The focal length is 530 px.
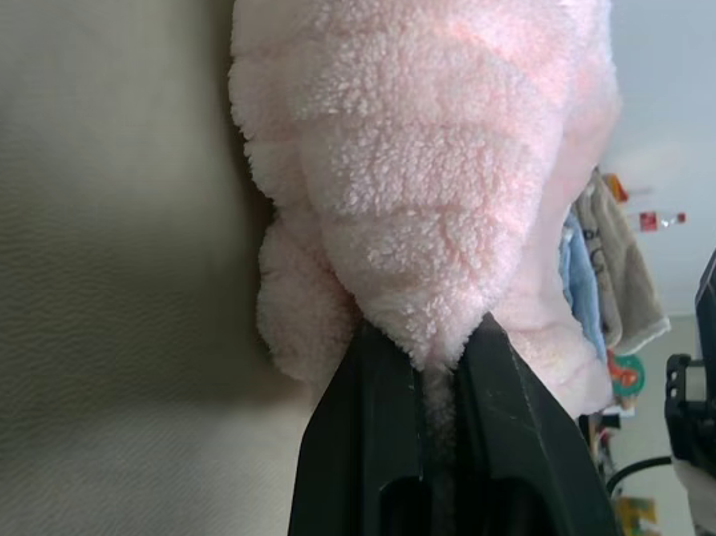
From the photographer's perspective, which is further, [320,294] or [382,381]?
[320,294]

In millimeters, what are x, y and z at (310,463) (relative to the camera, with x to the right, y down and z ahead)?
(-6, 23, 62)

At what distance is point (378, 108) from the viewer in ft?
0.236

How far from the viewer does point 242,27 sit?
0.092 m

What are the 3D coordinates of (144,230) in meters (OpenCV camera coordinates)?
(-0.034, -0.006, 0.084)

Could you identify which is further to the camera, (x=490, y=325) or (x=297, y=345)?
(x=297, y=345)

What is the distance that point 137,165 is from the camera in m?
0.084

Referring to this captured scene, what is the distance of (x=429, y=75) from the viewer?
0.072m

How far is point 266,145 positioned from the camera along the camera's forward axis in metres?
0.089

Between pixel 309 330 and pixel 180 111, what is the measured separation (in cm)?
4.5

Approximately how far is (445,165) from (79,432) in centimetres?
6.2

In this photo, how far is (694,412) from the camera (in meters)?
0.201

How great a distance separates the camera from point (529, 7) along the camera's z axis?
81mm

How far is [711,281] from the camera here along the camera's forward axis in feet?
0.605

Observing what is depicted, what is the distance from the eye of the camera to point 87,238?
75 mm

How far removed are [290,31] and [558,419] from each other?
0.219ft

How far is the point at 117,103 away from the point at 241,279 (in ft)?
0.126

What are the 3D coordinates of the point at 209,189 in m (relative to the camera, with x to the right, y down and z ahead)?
(-0.027, -0.015, 0.098)

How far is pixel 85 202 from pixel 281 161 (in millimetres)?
30

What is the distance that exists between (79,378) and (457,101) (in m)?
0.065

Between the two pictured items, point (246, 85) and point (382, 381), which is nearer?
point (382, 381)
